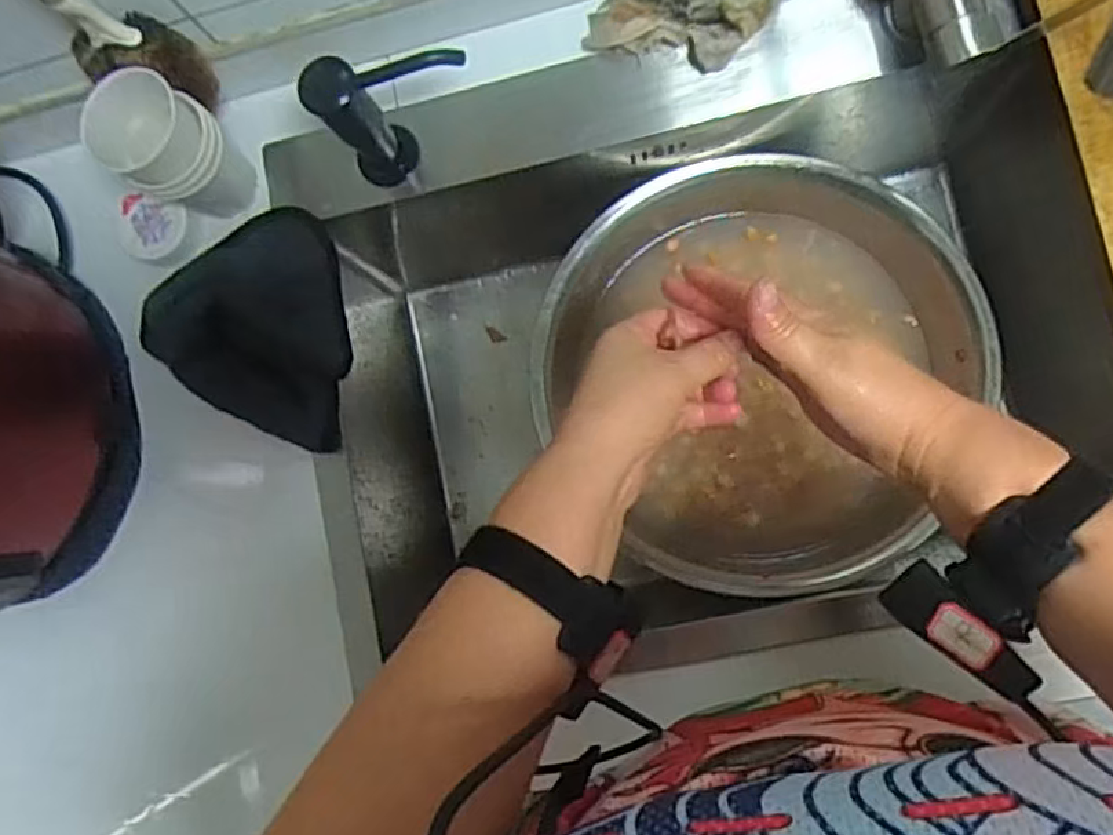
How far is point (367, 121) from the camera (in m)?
0.531
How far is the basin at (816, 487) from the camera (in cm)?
66.3
